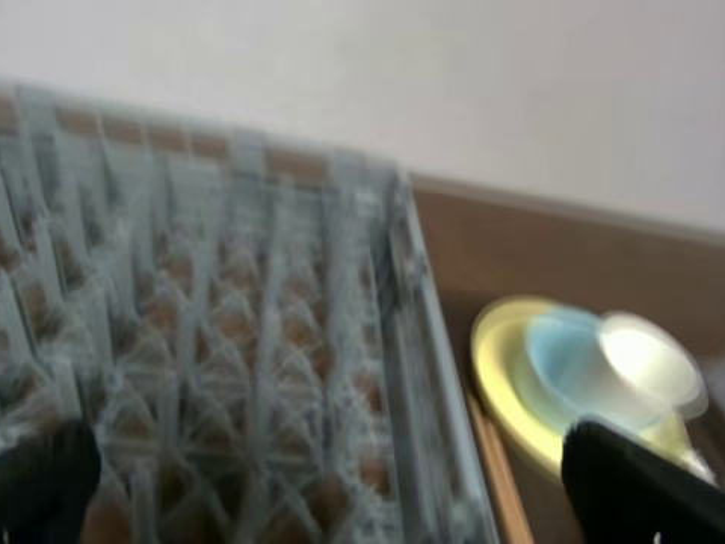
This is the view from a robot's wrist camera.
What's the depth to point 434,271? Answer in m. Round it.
About 0.53 metres
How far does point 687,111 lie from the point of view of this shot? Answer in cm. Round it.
About 65 centimetres
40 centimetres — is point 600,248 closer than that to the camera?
Nope
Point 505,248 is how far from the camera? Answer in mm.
About 594 millimetres
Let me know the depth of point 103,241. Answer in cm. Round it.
About 41 centimetres
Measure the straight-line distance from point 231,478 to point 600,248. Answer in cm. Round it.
About 54 centimetres
